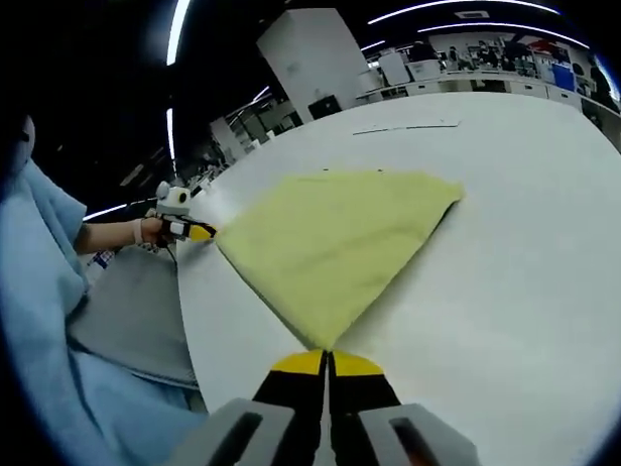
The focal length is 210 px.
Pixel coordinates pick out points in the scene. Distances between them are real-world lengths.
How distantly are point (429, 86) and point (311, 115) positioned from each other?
1.872 metres

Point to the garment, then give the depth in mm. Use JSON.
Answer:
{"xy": [327, 250], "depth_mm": 193}

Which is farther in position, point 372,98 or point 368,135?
point 372,98

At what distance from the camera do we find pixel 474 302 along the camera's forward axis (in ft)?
0.324

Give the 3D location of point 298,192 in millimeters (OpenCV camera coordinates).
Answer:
(-20, -68, 351)

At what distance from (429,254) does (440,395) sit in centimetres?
10.5

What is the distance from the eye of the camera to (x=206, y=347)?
0.599ft

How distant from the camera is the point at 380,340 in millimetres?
115

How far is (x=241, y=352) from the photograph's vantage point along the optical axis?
15.9 centimetres

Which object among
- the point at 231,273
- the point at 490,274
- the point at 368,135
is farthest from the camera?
the point at 368,135

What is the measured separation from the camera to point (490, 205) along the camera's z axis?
0.145m

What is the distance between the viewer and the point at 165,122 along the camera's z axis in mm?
3497

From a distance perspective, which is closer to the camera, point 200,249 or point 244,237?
point 244,237

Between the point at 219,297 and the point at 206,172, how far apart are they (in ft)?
18.891

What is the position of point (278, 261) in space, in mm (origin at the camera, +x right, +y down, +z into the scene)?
(-33, 30, 218)

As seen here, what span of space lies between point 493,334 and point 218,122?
240.48 inches

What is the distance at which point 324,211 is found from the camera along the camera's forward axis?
25.5cm

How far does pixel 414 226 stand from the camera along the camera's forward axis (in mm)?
162
